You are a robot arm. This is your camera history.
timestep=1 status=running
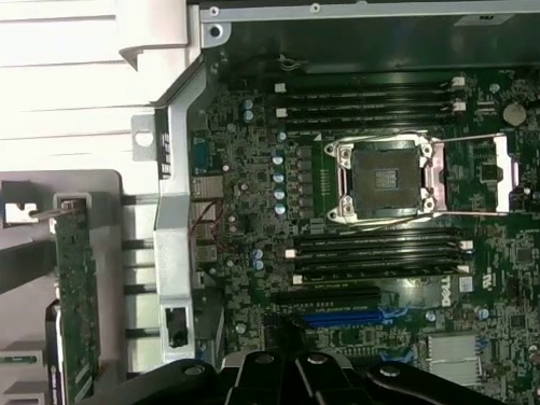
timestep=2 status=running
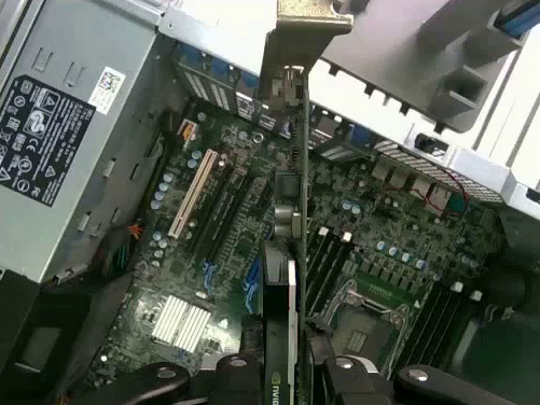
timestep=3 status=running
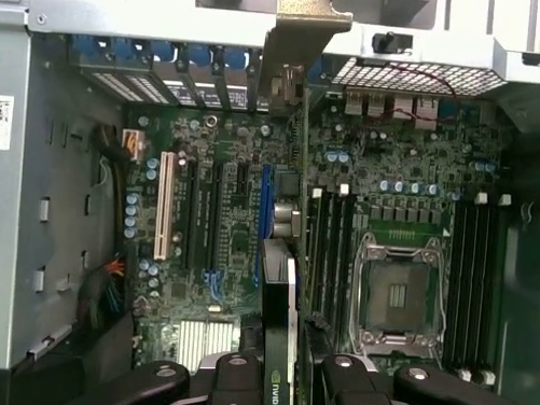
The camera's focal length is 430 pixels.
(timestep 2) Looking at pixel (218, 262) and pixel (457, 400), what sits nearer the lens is pixel (457, 400).
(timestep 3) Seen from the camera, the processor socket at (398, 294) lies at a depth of 35.8 cm.
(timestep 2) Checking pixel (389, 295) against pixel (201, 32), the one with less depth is pixel (201, 32).
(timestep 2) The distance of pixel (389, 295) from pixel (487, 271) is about 9.7 cm.
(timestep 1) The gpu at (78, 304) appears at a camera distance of 31.4 cm.
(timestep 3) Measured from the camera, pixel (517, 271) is 35.0 cm away.
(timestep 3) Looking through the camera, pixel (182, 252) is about 34.7 cm away.
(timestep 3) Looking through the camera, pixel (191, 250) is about 34.6 cm away.
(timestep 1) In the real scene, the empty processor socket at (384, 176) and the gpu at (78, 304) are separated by 26.4 cm, point to point.
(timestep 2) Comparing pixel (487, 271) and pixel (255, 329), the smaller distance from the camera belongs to pixel (255, 329).
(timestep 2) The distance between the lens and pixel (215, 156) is 39.3 cm.
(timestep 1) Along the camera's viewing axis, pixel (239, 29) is 21.3 cm out.
